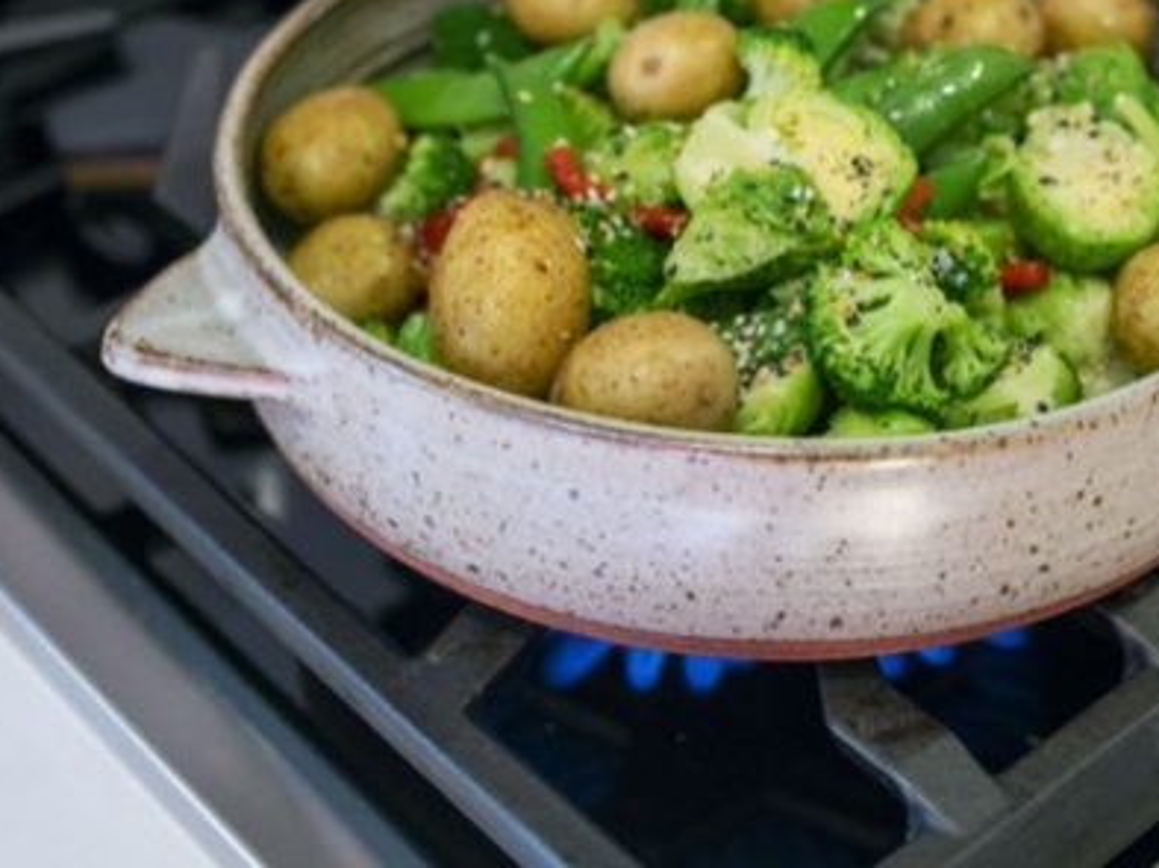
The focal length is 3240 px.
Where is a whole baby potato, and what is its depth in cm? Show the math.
Pixel: (510, 292)
Edge pixels: (501, 386), (519, 195)
Size in pixels = sqrt((519 - 501)^2 + (386 - 195)^2) = 192 px
Real size ≈ 4.3 cm
Distance from the camera = focal length * real size / size in pixels = 3240 * 4.3 / 192 = 72.6 cm
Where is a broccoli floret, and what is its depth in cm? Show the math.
Pixel: (807, 145)
Edge pixels: (686, 136), (916, 163)
Size in pixels = sqrt((916 - 686)^2 + (163 - 136)^2) = 232 px
Real size ≈ 5.4 cm
Distance from the camera = focal length * real size / size in pixels = 3240 * 5.4 / 232 = 75.4 cm
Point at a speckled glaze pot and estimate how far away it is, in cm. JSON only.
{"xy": [786, 495], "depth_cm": 66.5}
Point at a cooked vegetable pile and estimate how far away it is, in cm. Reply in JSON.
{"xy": [772, 189], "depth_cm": 73.6}
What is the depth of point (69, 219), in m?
0.912
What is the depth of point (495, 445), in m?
0.677
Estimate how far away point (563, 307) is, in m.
0.726
